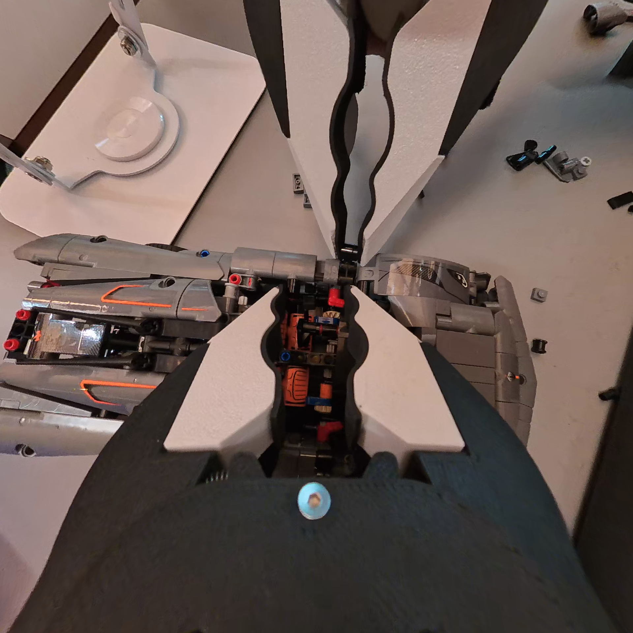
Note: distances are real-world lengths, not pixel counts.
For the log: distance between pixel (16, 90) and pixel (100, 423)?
~35.3cm.
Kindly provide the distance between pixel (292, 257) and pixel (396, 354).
~8.8cm.
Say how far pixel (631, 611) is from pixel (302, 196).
~30.7cm.
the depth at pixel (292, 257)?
~15.1cm.
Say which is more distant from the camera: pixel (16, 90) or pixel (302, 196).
Pixel (16, 90).
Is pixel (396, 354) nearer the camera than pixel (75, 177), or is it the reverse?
Pixel (396, 354).
